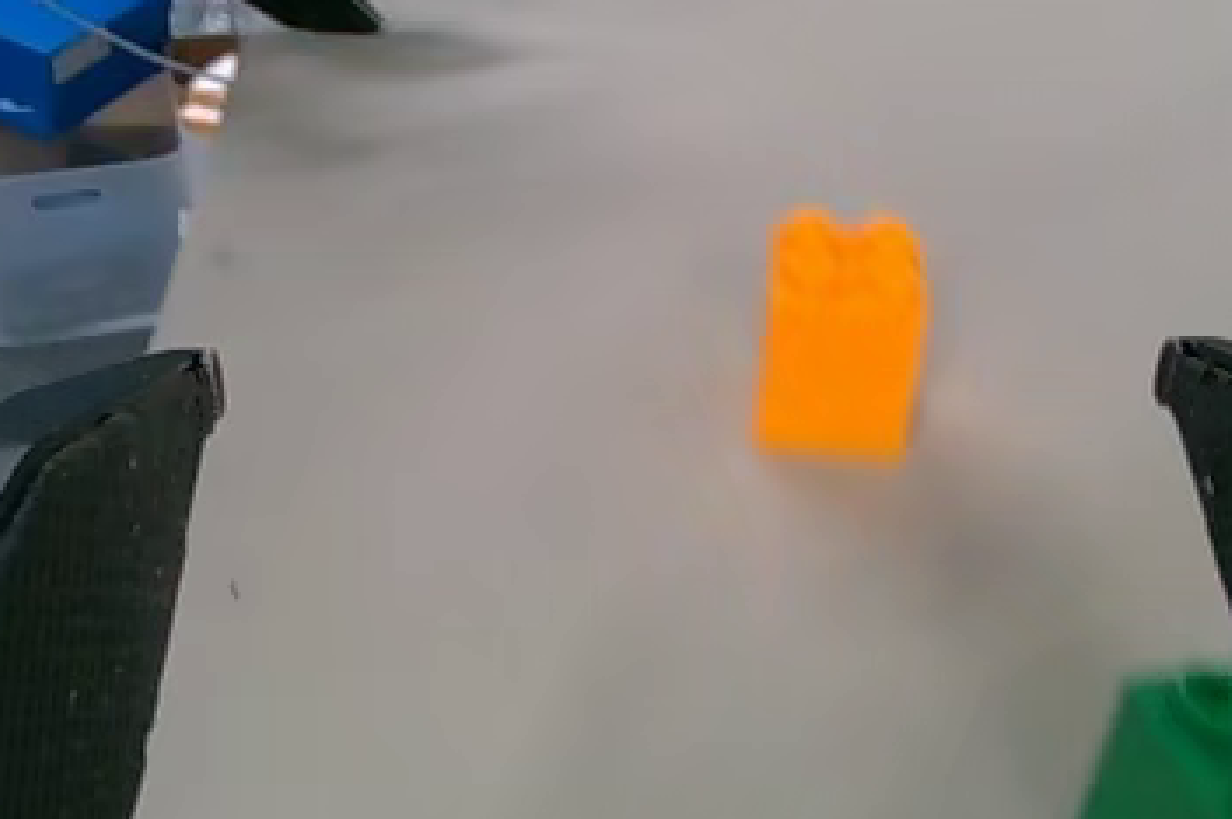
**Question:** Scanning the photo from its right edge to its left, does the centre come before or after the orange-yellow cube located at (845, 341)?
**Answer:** after

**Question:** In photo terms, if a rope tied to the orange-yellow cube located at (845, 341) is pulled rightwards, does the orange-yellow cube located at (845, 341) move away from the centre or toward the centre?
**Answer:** away from the centre

